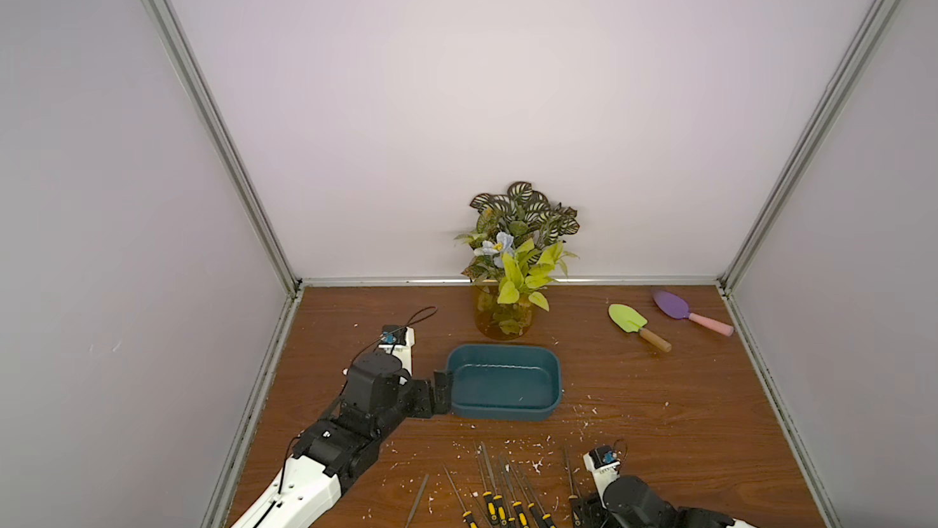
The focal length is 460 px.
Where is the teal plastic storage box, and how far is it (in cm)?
(506, 383), 105.5 cm
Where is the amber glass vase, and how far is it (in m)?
(496, 320), 1.130 m
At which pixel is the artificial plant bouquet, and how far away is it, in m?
(518, 235), 1.054 m
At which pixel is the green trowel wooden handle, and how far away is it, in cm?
(628, 319), 115.8 cm
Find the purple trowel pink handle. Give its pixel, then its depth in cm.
(674, 306), 118.8 cm
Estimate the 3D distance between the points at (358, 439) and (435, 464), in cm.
38.3
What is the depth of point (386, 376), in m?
0.585
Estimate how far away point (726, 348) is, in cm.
111.0
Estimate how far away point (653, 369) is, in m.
1.072
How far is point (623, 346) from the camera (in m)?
1.112
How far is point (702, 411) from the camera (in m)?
1.002
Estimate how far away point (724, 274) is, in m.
1.256
